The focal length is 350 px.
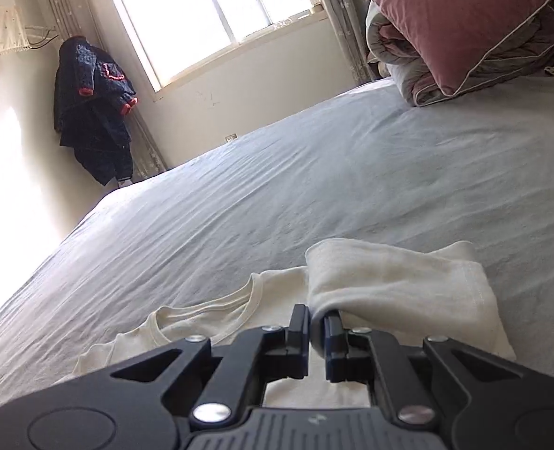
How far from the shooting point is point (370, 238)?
1.204ft

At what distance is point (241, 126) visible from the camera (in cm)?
245.0

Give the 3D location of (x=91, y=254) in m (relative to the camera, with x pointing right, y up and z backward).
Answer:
(-0.551, -0.084, -0.927)

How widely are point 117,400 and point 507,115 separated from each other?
612 mm

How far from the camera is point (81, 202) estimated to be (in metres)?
2.18

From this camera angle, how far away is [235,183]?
2.639 feet

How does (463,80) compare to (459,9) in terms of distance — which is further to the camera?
(463,80)

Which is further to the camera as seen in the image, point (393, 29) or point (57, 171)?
point (57, 171)

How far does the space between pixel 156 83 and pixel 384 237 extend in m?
2.54

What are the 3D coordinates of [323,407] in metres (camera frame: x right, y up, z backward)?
(0.028, -0.121, -0.209)

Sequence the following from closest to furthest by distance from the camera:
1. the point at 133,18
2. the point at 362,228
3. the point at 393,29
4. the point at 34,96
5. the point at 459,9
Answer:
the point at 362,228 < the point at 459,9 < the point at 393,29 < the point at 34,96 < the point at 133,18

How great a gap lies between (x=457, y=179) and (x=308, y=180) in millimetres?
285

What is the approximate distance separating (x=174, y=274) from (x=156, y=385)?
1.581 feet

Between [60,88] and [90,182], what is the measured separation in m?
0.74

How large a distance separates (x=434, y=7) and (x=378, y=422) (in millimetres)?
687

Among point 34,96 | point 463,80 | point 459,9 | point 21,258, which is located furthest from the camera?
point 34,96

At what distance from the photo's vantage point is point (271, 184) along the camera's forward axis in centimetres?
68.2

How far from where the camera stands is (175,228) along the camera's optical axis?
72.8 cm

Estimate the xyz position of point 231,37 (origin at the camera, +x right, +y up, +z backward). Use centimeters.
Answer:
(-35.4, 134.3, -224.5)

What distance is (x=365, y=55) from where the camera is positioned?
1.94 metres

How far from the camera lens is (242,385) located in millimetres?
68

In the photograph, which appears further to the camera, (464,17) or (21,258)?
(21,258)

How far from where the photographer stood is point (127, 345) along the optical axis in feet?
1.29
